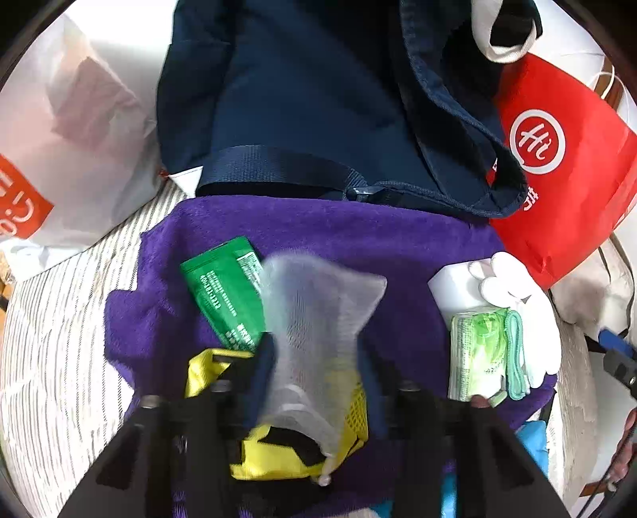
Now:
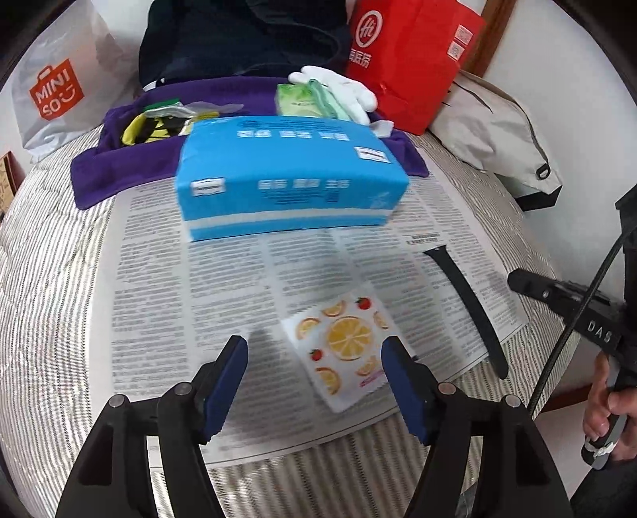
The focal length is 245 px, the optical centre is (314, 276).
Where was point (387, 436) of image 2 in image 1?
out of view
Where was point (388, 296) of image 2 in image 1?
out of view
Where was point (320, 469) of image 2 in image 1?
out of view
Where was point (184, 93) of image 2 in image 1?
[260, 229]
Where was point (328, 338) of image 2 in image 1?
out of view
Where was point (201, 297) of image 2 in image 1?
out of view
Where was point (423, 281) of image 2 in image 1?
out of view
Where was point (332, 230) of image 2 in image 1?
out of view
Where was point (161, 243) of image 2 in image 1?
out of view
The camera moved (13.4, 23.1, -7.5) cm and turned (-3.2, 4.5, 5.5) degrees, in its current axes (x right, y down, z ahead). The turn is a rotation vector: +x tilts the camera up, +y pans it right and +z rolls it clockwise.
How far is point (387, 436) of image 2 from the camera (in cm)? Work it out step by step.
In image 1: out of view, so can't triangulate
Depth: about 12.0 cm
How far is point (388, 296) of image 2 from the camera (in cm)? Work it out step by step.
In image 1: out of view, so can't triangulate
Depth: about 16.6 cm
